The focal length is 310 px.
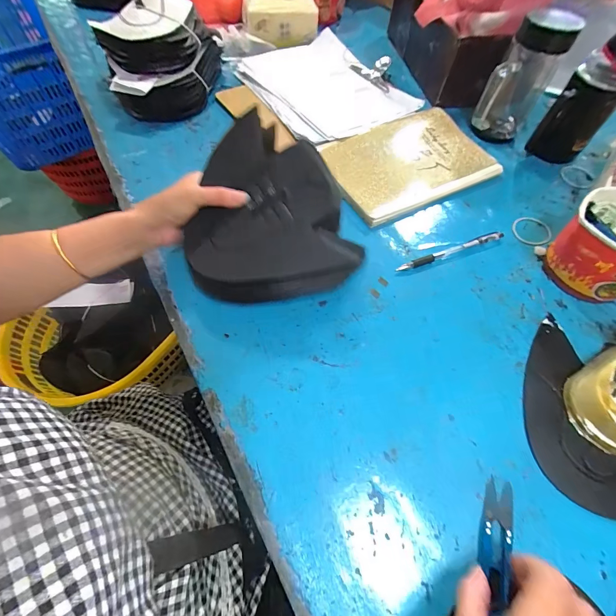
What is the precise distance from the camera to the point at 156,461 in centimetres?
32.5

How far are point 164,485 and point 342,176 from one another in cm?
44.2

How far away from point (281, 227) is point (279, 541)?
0.970 ft

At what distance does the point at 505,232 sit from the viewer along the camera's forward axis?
1.415 ft

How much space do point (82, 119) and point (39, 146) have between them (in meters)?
0.179

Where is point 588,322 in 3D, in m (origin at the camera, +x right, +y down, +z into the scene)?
(0.333, 0.017, 0.370)

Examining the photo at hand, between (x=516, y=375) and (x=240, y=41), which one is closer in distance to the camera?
(x=516, y=375)

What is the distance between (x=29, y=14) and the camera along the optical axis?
1.172 meters

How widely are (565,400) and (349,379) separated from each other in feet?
0.722

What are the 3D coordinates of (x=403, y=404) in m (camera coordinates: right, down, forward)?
(0.098, 0.098, 0.318)

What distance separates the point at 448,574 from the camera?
251mm

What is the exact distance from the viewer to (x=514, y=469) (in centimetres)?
28.8

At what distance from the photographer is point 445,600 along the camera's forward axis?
0.243 metres

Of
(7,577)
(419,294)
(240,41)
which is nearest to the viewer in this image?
(7,577)

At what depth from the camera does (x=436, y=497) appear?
278 millimetres

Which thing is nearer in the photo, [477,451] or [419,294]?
[477,451]

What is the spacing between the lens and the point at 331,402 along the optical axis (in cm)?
31.6

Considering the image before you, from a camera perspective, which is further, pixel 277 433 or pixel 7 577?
pixel 277 433

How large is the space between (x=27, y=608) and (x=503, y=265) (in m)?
0.504

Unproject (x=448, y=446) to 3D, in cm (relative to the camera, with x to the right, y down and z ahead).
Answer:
(13.5, 13.3, 29.9)

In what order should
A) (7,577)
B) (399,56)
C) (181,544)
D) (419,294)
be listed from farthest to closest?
(399,56) → (419,294) → (181,544) → (7,577)

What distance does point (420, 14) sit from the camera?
22.01 inches

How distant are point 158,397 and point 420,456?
13.42 inches
